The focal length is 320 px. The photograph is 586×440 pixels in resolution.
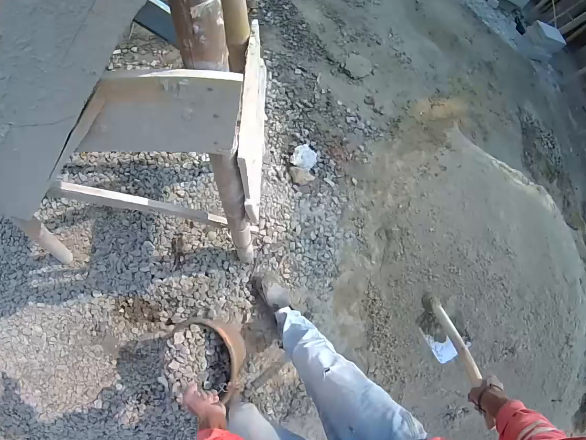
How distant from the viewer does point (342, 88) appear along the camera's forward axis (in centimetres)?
175.1

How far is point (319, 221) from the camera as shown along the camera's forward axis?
1.468m

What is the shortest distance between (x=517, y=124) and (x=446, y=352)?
7.497 feet

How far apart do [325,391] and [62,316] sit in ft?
3.531

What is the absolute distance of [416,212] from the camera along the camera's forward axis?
1.455 metres

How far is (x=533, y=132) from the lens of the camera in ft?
7.119

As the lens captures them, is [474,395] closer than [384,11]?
Yes

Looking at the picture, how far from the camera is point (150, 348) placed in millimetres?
1125

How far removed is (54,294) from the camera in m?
1.031

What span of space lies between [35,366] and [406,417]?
1.337 meters

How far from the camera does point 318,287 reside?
1391 millimetres

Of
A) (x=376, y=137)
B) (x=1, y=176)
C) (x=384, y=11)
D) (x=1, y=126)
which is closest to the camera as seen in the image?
(x=1, y=126)

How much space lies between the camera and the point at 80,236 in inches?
45.84

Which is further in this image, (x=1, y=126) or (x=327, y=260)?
(x=327, y=260)

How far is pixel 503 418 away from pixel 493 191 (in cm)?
131.1

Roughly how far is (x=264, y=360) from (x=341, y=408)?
28.66 inches

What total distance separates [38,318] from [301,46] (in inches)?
77.61

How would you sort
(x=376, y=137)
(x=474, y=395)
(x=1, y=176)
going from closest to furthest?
(x=1, y=176) → (x=474, y=395) → (x=376, y=137)

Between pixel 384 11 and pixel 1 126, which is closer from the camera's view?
pixel 1 126

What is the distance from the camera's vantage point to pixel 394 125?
1739mm

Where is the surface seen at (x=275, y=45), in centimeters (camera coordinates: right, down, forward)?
(-7.5, -102.8, 169.9)

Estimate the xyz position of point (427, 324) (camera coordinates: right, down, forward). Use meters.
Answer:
(0.498, 0.365, 1.055)

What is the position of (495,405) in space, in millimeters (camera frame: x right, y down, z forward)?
(413, 343, 460)
